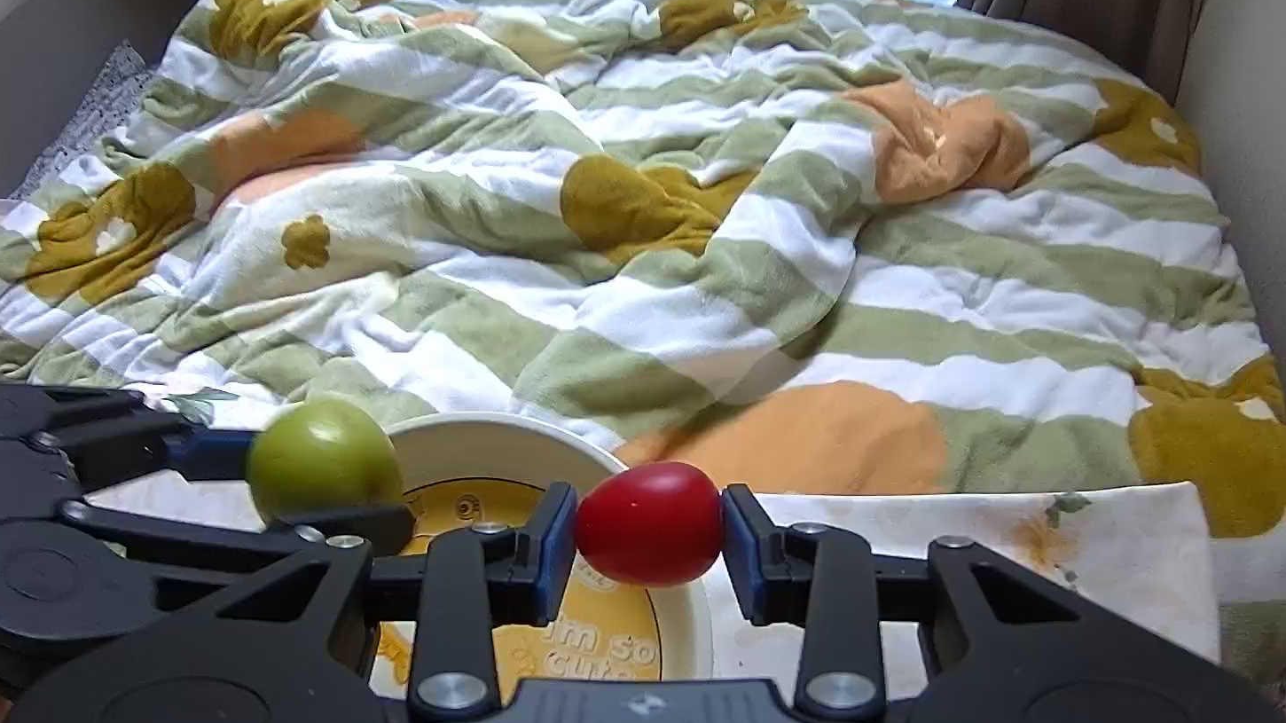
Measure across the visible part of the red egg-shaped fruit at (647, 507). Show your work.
Real span ≈ 2.6 cm
Edge pixels: (645, 465), (652, 586)
Span in the image = √((652 − 645)² + (586 − 465)²) = 121 px
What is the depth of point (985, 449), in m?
0.409
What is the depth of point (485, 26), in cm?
83.6
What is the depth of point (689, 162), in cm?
70.1
